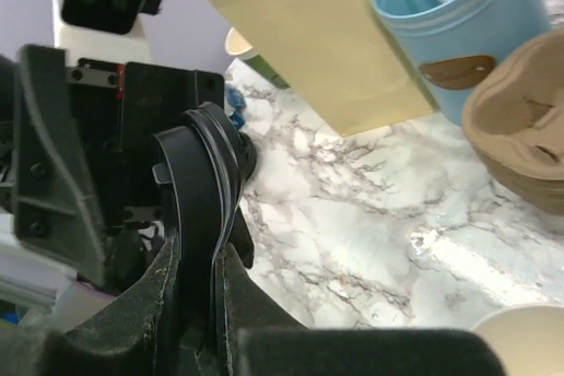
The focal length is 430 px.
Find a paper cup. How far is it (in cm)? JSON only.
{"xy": [234, 45], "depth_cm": 59.4}
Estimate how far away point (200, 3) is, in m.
0.75
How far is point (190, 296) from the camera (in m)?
0.12
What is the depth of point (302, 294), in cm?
45.8
